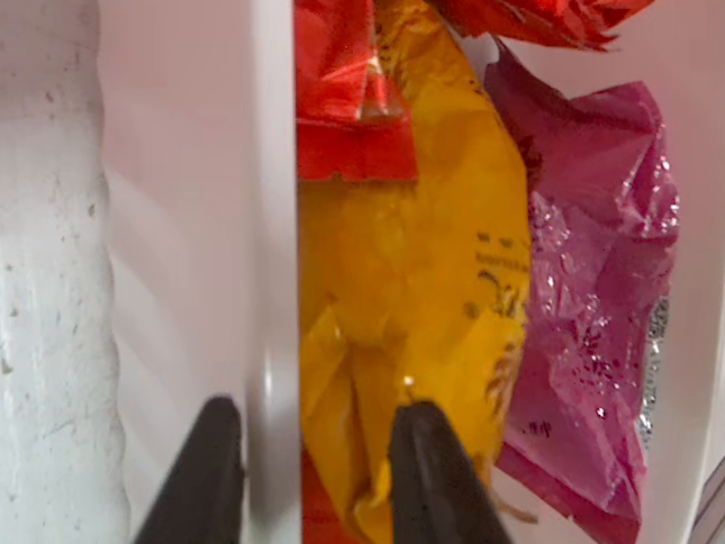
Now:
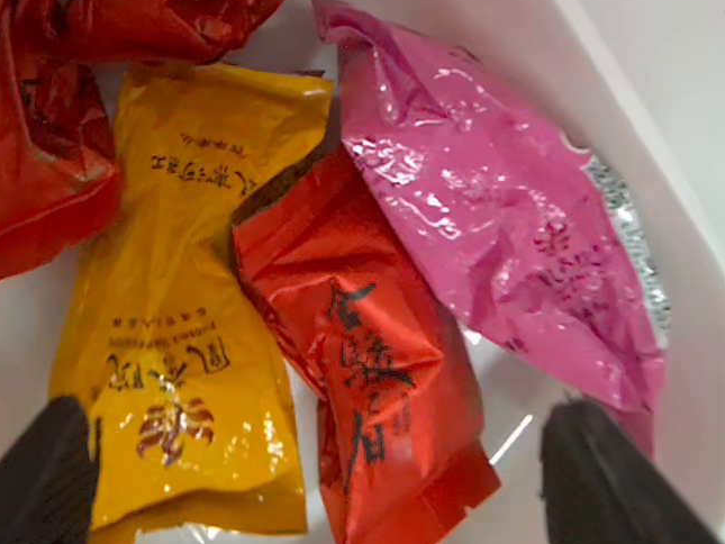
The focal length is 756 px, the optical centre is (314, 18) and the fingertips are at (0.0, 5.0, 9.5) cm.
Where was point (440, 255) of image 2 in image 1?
[538, 321]
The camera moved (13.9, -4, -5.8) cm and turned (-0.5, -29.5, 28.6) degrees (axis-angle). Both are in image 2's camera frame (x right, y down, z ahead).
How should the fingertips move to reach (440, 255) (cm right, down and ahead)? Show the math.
Same point in image 1: (538, 321)
Lens distortion: small
Corrected for the turn = (538, 321) rotated by (0.5, 29.5, -28.6) degrees = (1280, 114)
Disparity in x = 1280 − 440 = 840 px
Pixels from centre = 1280 − 314 = 966 px
Depth = (focal length × move right − pixels from centre × move ahead) ÷ disparity = (756 × 13.9 − 966 × (-5.8)) ÷ 840 = (10508.4 − (-5602.8)) ÷ 840 = 16111.2 ÷ 840 = 19.2 cm
Right of the camera ≈ 3.2 cm
Down from the camera ≈ 5.7 cm
Offset = (right, down, depth) − fingertips = (3.2, 5.7, 19.2) − (0.0, 5.0, 9.5) = (3.2, 0.7, 9.7) cm
Between the fingers? no
